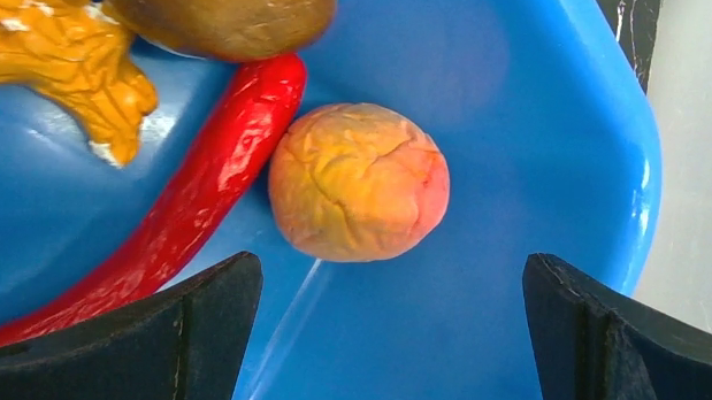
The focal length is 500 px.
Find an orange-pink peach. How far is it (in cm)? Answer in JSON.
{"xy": [358, 182], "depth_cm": 16.9}
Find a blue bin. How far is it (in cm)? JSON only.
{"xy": [448, 383], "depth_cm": 17.9}
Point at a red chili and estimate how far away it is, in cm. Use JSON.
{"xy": [194, 210], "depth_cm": 16.7}
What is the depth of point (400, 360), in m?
0.194
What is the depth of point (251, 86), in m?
0.171
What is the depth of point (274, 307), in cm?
21.9
